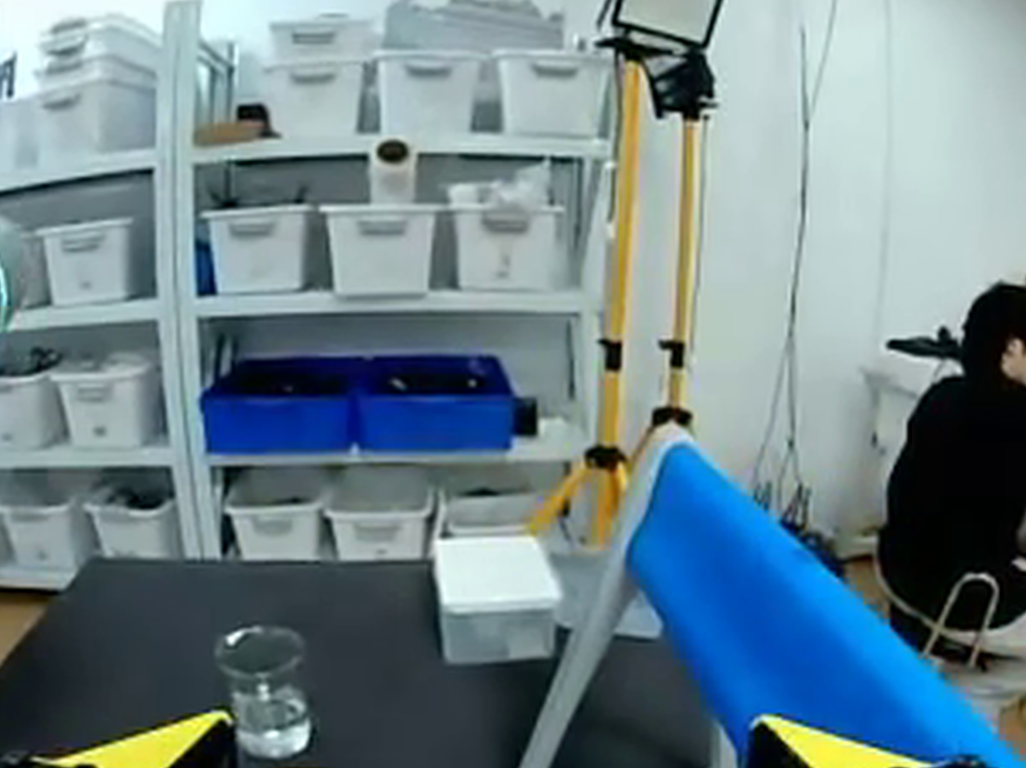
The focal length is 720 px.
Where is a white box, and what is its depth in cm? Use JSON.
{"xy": [382, 242], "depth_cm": 170.0}
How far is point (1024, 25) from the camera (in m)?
2.114
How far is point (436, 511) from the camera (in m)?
2.173
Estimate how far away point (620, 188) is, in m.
1.674
